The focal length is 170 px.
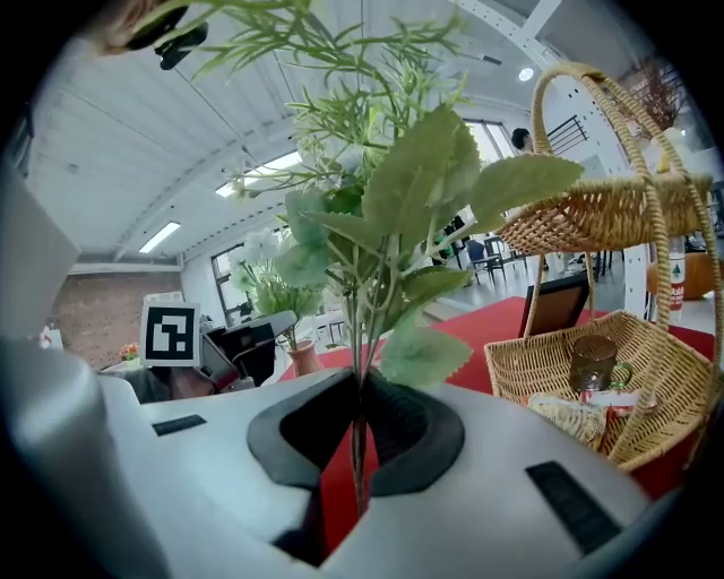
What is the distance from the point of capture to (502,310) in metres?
0.449

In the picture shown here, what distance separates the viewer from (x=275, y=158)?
1564 millimetres

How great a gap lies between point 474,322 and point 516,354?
0.270 metres

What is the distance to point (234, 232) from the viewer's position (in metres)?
3.243

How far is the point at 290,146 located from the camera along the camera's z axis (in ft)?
5.830

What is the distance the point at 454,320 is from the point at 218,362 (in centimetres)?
57.4

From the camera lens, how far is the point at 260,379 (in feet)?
0.666

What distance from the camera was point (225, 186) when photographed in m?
1.584

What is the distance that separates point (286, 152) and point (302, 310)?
2.606 meters

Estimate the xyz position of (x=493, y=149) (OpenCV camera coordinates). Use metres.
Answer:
(3.569, -3.707, 3.207)

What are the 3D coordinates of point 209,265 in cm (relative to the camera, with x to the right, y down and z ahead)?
(-385.8, -52.2, 345.6)

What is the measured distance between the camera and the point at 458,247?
9.694 ft

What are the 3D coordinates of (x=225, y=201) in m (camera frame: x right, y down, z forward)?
(-2.393, -1.471, 2.337)

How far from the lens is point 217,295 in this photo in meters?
3.498

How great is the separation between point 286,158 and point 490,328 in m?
2.336

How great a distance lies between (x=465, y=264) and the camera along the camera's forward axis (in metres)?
2.965
